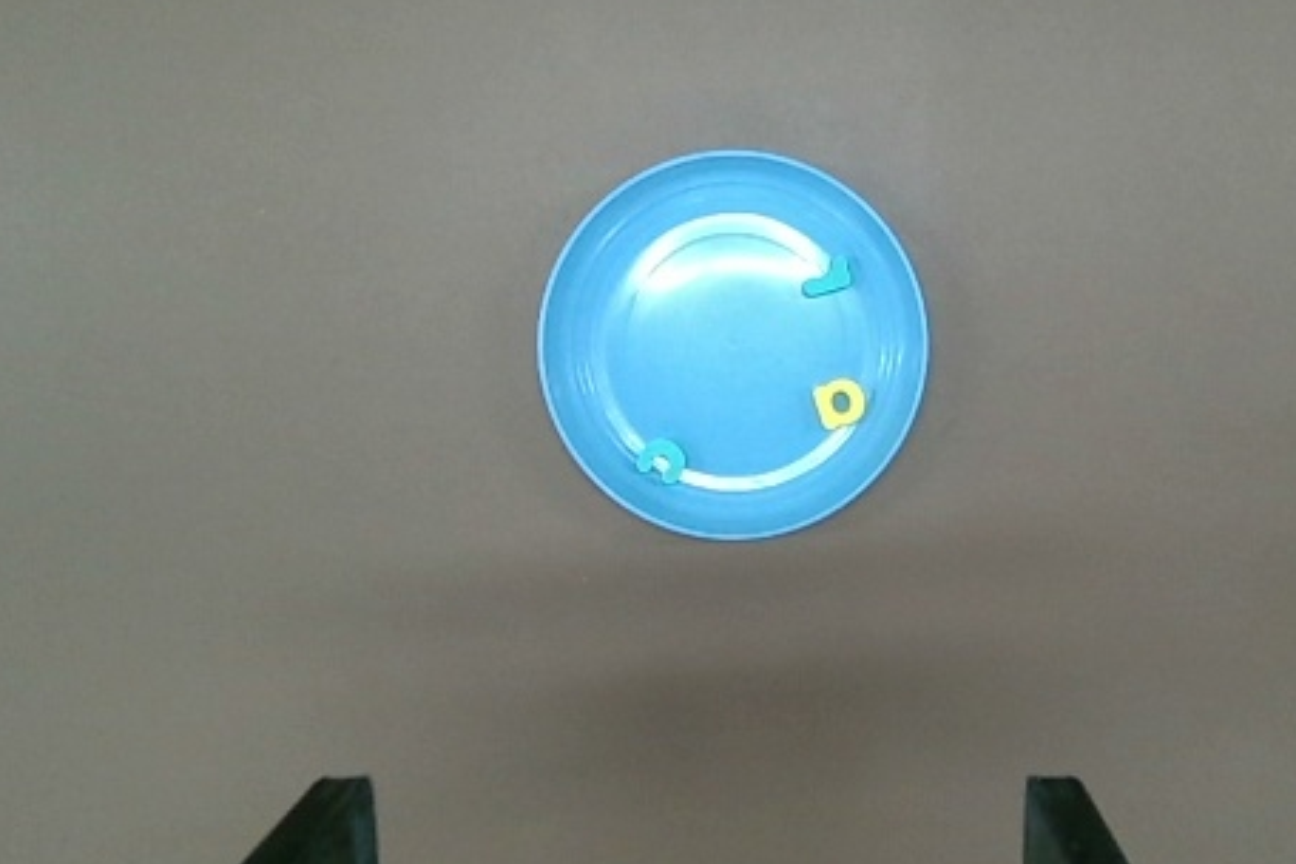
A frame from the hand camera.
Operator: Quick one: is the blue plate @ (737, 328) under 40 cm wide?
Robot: Yes.
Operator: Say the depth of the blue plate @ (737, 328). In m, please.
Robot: 0.579
